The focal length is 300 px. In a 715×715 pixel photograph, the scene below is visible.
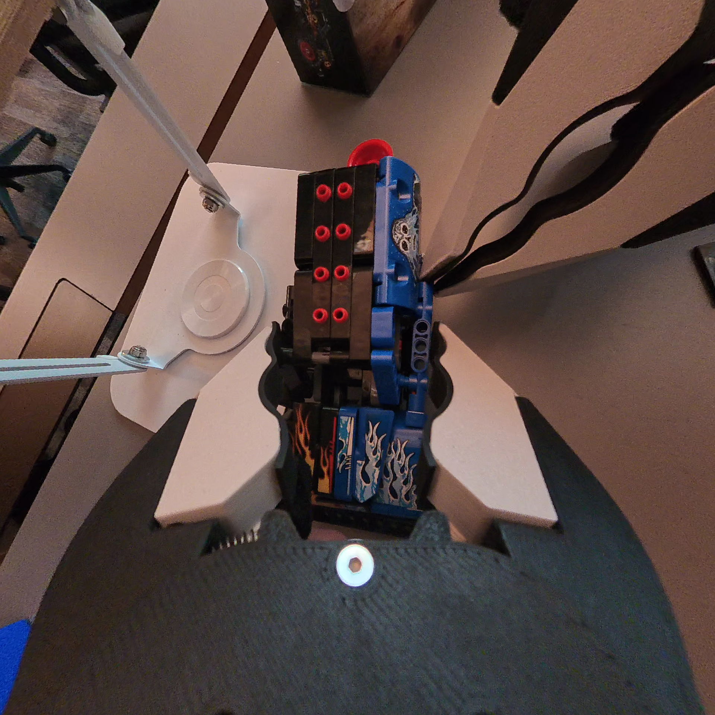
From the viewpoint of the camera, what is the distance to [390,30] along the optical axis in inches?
8.02

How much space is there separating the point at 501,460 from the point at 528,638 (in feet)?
0.11

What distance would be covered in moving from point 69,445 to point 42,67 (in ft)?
9.69

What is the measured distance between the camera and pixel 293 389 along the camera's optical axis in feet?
0.45

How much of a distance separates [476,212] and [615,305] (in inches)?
4.52

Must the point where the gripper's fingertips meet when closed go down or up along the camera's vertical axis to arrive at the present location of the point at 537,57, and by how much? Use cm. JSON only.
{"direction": "up", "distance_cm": 5.9}

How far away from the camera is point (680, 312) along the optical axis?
0.15 meters

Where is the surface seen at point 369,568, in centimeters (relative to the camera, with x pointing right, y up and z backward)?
(0.2, -3.5, -5.0)

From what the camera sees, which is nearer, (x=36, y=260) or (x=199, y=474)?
(x=199, y=474)

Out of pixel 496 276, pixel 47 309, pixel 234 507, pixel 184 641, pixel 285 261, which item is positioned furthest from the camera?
pixel 47 309

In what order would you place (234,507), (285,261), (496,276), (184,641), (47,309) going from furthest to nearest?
(47,309), (285,261), (496,276), (234,507), (184,641)

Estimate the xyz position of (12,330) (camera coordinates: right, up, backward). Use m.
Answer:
(-0.363, 0.028, -0.316)

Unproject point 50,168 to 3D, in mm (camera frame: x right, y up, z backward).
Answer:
(-1546, 951, -1509)

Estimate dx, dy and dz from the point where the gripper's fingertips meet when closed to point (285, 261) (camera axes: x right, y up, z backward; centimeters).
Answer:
(-5.4, 5.6, -7.1)

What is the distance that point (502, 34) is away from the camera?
20.0cm

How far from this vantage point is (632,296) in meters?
0.16

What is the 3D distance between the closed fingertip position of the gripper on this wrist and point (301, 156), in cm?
17.1

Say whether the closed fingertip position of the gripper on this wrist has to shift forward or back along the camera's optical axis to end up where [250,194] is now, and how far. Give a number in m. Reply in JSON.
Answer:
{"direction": "forward", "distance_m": 0.089}

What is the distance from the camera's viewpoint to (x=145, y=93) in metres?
0.14

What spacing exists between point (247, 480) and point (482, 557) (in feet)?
0.16

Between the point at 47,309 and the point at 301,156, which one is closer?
the point at 301,156

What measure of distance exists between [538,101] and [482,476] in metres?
0.10

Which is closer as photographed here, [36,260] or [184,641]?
[184,641]

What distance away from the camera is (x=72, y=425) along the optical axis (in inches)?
10.83

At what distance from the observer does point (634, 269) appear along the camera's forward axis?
159 mm

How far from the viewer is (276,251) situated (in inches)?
8.89

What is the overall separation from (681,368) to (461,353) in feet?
0.42
